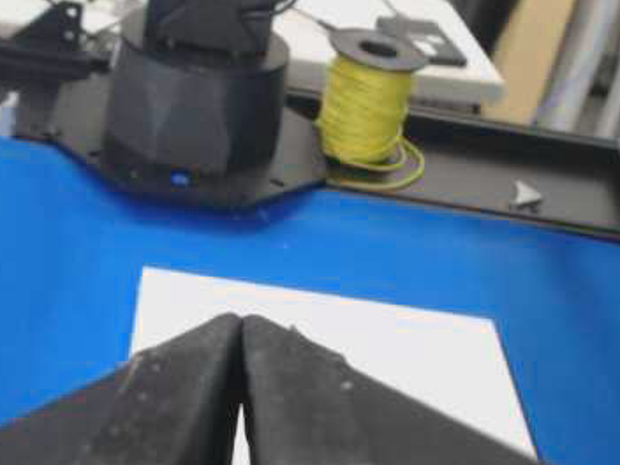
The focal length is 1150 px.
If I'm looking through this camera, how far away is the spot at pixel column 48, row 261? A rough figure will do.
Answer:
69 centimetres
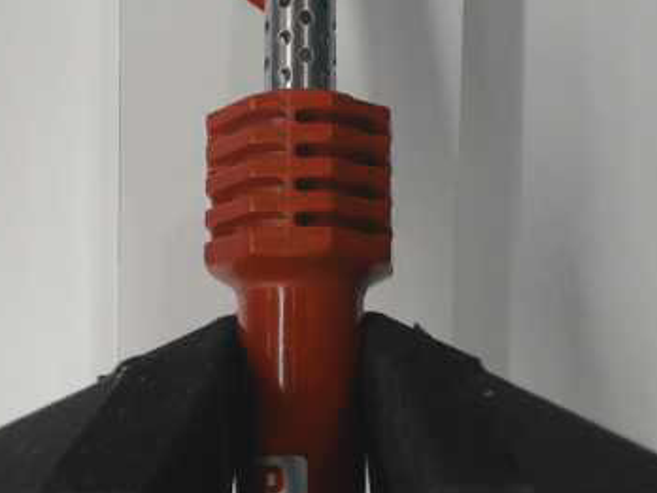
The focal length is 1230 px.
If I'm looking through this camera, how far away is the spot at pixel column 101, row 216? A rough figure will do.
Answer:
21 centimetres
